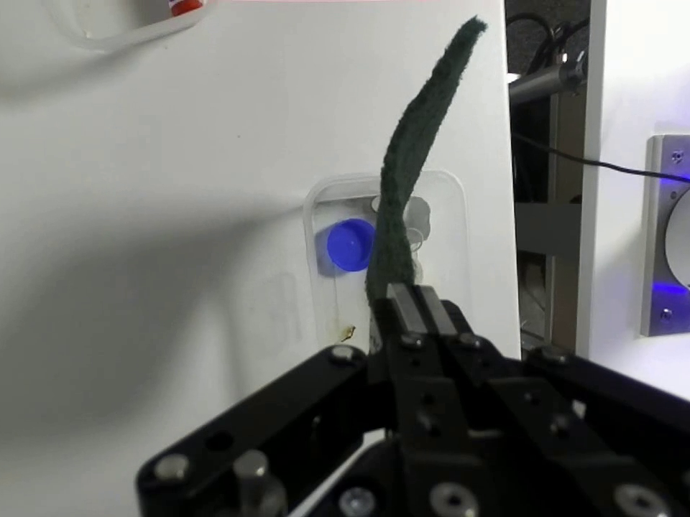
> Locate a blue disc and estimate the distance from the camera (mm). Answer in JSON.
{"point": [351, 245], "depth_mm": 380}
